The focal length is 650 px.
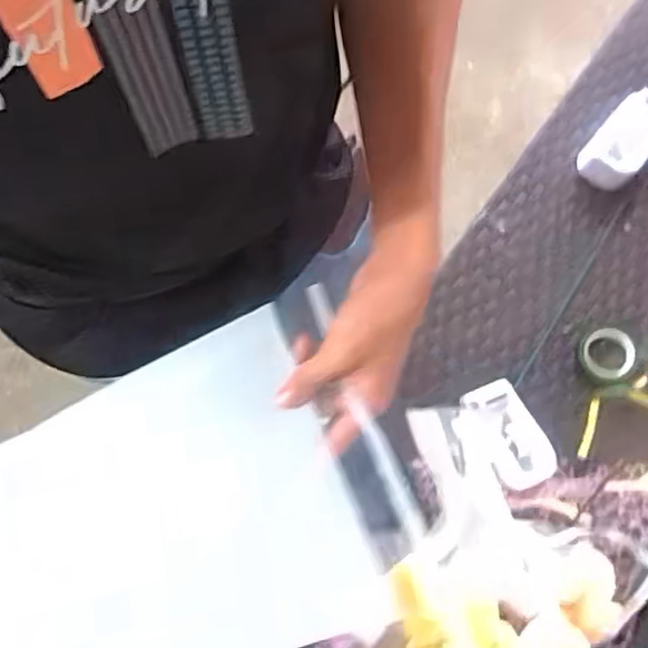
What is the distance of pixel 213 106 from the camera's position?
0.996ft

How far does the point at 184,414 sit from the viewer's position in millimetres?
642

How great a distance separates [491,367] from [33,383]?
1.022 m

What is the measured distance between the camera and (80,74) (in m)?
0.255

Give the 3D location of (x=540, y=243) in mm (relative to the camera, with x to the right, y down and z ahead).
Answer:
(234, -87, 738)

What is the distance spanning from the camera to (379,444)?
1.496 feet

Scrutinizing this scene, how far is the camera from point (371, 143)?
448 mm

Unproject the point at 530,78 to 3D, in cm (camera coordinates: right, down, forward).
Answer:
(53.1, -63.8, 177.0)

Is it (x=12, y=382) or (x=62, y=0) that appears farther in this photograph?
(x=12, y=382)

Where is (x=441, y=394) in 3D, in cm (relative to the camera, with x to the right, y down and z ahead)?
(12.4, 7.7, 71.3)

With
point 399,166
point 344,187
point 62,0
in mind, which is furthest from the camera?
point 344,187

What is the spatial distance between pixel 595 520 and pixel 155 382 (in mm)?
467

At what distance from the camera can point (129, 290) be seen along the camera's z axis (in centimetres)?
39.3

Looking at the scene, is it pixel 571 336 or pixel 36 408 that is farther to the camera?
pixel 36 408

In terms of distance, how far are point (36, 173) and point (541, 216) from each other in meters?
0.562

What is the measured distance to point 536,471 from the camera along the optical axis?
2.199ft

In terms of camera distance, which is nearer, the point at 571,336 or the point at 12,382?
the point at 571,336

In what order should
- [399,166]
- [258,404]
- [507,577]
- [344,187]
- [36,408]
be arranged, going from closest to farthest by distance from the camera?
[399,166], [344,187], [507,577], [258,404], [36,408]

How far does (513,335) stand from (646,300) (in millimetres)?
150

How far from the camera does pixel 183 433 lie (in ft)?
2.094

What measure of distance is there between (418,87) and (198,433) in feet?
1.276

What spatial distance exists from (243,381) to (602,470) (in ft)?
1.195

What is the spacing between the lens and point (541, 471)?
0.669 m
